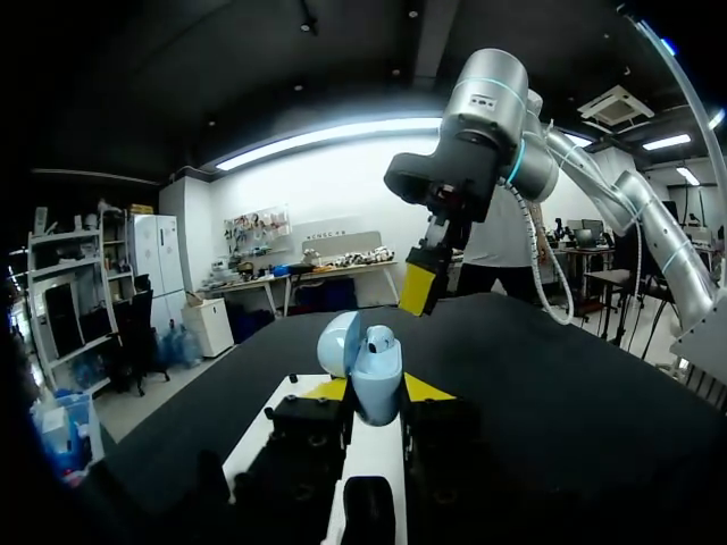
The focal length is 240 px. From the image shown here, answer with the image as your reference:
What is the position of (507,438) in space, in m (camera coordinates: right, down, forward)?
(0.112, 0.136, 0.158)

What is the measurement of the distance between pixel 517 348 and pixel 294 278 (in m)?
2.63

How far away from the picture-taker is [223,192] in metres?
3.03

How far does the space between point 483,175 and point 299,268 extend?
2.60m

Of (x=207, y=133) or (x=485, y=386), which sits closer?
(x=485, y=386)

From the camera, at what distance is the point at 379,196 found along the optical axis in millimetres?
3008

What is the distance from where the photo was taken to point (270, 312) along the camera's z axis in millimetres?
2855

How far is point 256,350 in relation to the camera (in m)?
0.44

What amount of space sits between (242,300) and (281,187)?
5.587 feet

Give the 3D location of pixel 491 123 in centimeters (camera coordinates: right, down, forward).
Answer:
(11.0, -16.2, 17.9)

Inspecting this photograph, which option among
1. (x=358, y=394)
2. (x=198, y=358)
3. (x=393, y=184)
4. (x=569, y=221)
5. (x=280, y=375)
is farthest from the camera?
(x=569, y=221)

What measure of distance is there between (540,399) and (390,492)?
0.19 metres

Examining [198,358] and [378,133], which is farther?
[378,133]

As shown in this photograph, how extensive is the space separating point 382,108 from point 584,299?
3.55m

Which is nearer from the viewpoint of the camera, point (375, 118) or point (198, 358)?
point (198, 358)

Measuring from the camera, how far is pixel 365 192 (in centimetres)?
300.7

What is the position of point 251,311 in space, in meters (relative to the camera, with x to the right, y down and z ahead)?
(-1.817, 0.366, 3.033)

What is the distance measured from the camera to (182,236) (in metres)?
2.52

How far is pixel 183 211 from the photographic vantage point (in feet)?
8.12

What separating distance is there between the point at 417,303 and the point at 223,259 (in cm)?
375.9

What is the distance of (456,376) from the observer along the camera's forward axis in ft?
0.93

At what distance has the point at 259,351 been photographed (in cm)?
43.5

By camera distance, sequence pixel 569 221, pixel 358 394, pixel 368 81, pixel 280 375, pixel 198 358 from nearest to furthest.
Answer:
pixel 358 394, pixel 280 375, pixel 198 358, pixel 368 81, pixel 569 221
